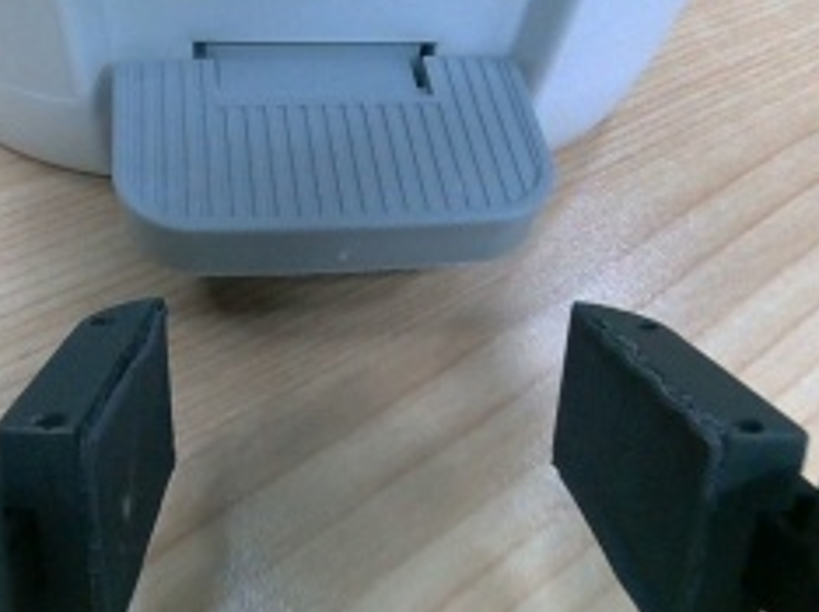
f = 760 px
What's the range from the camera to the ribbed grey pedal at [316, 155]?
Approx. 0.114 meters.
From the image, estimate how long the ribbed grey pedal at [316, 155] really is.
Approx. 0.066 meters.
